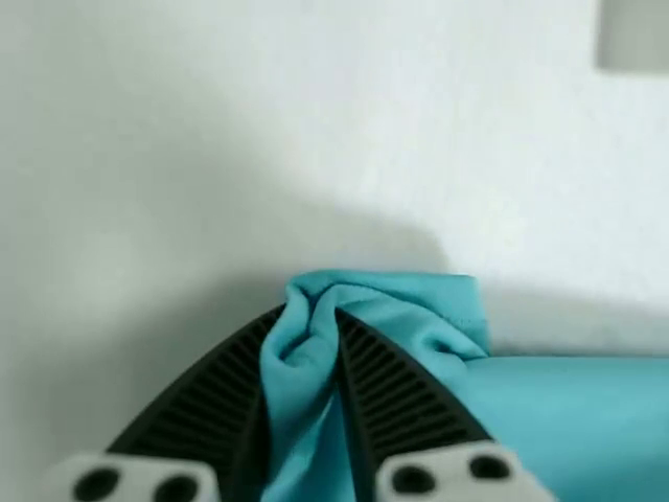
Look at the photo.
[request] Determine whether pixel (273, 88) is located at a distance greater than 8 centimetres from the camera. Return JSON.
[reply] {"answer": true}
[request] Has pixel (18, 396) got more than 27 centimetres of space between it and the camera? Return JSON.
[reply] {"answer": false}
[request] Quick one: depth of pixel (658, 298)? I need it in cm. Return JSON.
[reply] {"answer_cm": 15.8}
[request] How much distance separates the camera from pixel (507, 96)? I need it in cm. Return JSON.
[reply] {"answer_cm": 14.9}
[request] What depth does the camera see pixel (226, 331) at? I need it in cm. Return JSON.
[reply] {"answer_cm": 16.3}
